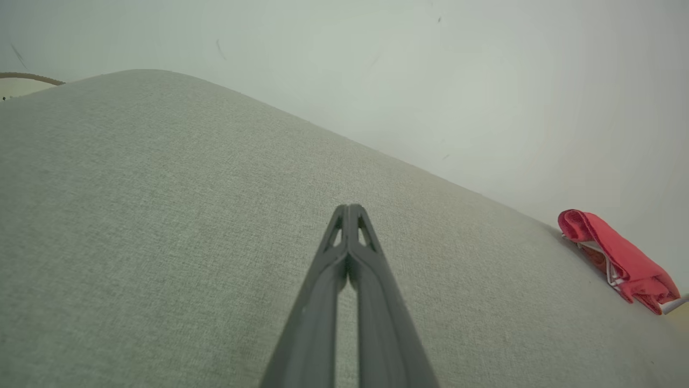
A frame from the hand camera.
The estimated depth of the surface at (161,319) from the camera is 13.7 cm.
Along the camera's viewing axis, the surface at (261,118) is 35.4 cm out.
Looking through the camera, the surface at (598,291) is about 35.3 cm away.
The surface at (314,111) appears at a camera distance of 58.3 cm.
The surface at (241,98) appears at a camera distance of 40.1 cm.
The 3D distance between the surface at (241,98) and the surface at (578,129) comes to 73.3 cm.
